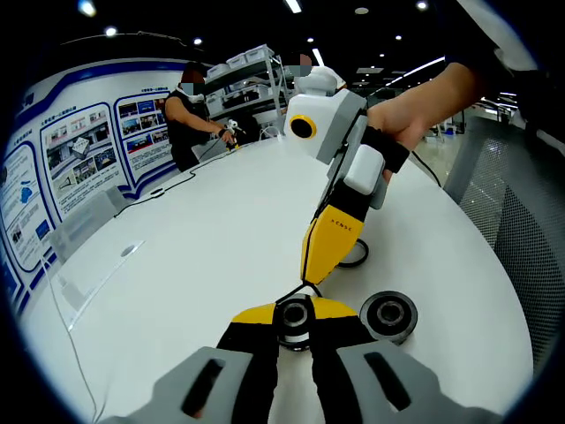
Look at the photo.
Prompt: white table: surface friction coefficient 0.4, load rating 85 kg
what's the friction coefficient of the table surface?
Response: it's 0.4

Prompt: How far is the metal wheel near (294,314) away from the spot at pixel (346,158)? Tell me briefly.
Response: Straight line: 113 millimetres.

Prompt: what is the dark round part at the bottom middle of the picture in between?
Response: it's between the yellow tips of the gripper at the bottom of the view.

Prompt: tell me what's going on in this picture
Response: a fisheye view over a white table shows grippers with yellow tips around dark round ring-like parts, with a hand holding one of the grippers and a person standing in the background near wall posters.

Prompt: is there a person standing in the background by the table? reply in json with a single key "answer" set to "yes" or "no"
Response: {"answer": "yes"}

